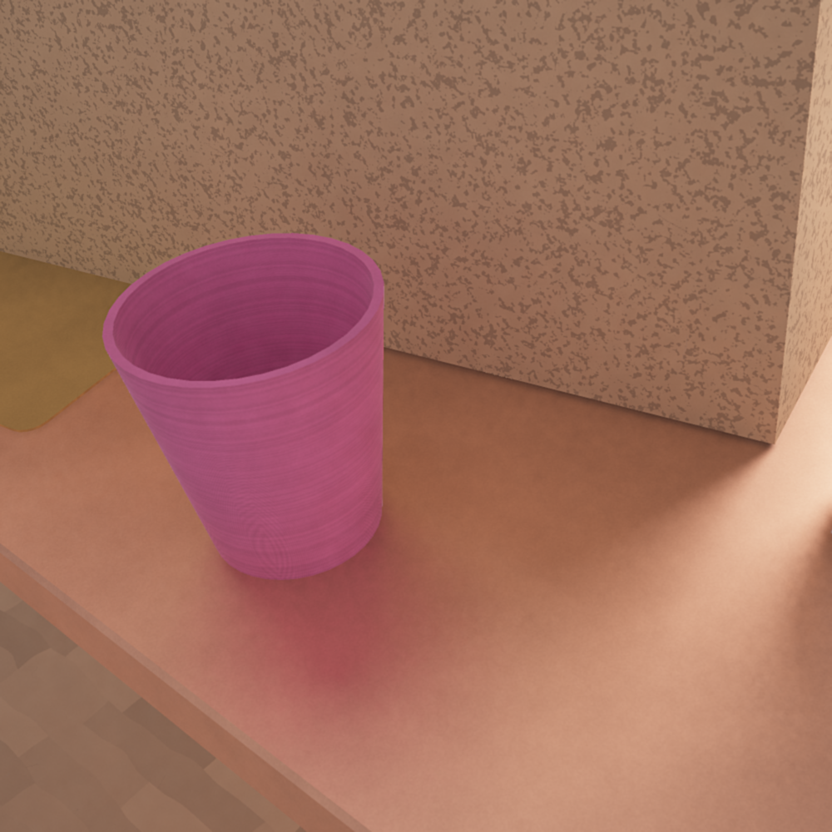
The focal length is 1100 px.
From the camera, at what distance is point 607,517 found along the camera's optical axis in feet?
1.19

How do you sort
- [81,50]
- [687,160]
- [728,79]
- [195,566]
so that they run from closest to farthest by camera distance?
[728,79] < [687,160] < [195,566] < [81,50]

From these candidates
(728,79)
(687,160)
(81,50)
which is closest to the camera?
(728,79)

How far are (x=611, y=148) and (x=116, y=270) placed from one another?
27.1 cm

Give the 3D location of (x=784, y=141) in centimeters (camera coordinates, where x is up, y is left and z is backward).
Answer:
(7.9, -10.6, -31.6)

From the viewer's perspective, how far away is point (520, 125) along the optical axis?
1.178 ft

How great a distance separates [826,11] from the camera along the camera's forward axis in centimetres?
29.7

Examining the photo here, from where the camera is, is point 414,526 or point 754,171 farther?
point 414,526

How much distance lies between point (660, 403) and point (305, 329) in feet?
0.42

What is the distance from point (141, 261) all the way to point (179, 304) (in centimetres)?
16.4

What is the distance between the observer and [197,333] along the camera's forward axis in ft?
1.20

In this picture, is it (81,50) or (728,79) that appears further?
(81,50)

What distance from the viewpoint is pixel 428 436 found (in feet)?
1.34

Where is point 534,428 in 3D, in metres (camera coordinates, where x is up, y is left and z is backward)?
(-0.004, -0.043, -0.405)

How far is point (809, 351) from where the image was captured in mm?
395

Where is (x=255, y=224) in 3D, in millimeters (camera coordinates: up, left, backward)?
(79, 66, -454)

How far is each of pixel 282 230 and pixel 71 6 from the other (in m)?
0.12

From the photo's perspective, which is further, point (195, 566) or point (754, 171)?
point (195, 566)

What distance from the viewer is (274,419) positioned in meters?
0.31

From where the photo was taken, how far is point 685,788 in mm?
283

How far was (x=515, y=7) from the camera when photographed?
0.34 m

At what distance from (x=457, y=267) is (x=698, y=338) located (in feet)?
0.31

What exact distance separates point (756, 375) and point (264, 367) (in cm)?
16.7
